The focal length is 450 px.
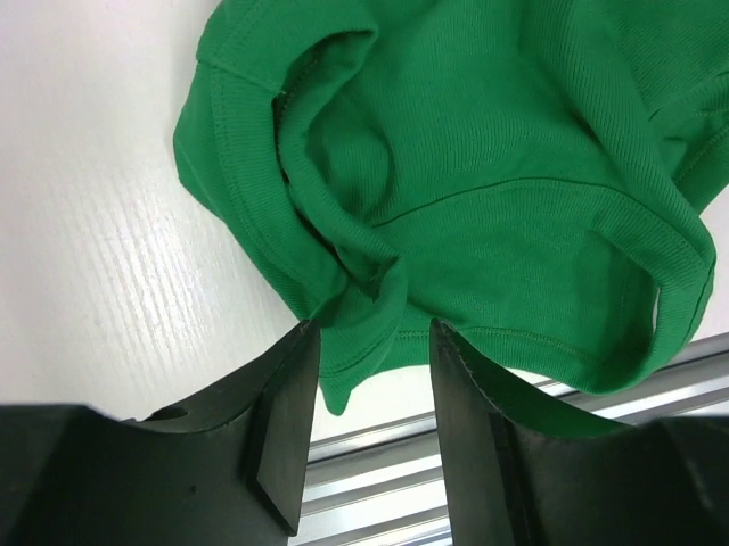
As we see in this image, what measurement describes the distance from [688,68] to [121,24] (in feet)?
0.79

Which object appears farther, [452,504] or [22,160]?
[22,160]

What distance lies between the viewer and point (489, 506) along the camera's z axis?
0.07 m

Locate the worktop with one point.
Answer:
[103, 262]

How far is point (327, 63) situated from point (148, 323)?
6.20 inches

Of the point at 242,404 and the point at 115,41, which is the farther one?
the point at 115,41

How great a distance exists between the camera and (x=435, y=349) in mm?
140

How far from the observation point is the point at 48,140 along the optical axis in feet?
0.66

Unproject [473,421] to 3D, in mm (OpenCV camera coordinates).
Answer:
(20, 28, 85)

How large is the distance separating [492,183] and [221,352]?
0.16m

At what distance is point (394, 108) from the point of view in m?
0.17

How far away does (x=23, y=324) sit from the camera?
0.726 feet

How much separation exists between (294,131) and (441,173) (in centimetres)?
6.4

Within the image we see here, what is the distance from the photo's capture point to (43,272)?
0.22m

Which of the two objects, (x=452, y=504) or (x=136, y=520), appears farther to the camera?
(x=452, y=504)

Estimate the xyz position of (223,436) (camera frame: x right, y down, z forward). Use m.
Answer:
(-0.020, 0.022, 0.060)

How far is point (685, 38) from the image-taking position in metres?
0.17

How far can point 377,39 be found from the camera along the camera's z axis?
0.556 feet
